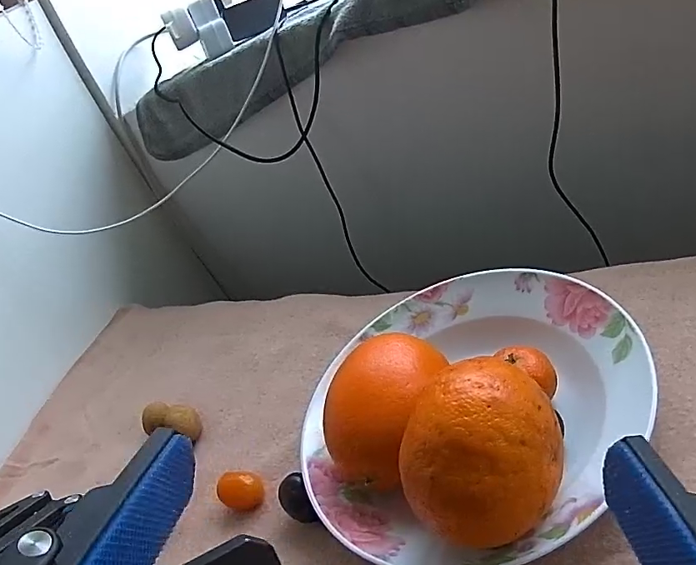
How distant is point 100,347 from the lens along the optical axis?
0.527 m

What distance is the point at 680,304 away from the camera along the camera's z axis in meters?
0.245

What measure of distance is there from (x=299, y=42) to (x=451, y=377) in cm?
35.4

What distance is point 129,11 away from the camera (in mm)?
584

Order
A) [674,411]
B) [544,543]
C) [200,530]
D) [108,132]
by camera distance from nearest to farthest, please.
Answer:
[544,543] → [674,411] → [200,530] → [108,132]

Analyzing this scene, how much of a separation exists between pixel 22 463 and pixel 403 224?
0.463 m

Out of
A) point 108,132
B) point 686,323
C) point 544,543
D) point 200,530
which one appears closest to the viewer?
point 544,543

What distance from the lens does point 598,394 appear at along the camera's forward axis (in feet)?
0.709

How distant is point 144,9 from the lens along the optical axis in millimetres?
604

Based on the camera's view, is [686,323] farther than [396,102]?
No

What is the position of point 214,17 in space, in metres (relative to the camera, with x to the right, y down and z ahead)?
(-0.151, -0.289, 0.498)

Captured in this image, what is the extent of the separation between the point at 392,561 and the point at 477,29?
14.24 inches

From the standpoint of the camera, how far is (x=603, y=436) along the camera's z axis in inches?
7.73

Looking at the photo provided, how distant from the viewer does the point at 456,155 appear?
1.423ft

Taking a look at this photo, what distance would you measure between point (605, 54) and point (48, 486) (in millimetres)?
587

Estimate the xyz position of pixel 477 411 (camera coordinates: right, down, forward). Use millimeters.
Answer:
(42, 42, 160)

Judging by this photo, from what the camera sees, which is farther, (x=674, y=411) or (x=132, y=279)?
(x=132, y=279)

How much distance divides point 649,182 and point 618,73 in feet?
0.331

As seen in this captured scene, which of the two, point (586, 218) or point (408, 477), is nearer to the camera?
point (408, 477)

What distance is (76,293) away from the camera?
20.97 inches

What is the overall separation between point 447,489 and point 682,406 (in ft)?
0.440

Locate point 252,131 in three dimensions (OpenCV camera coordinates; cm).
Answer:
(-9.8, -15.3, 50.2)

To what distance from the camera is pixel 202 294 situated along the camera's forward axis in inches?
27.56
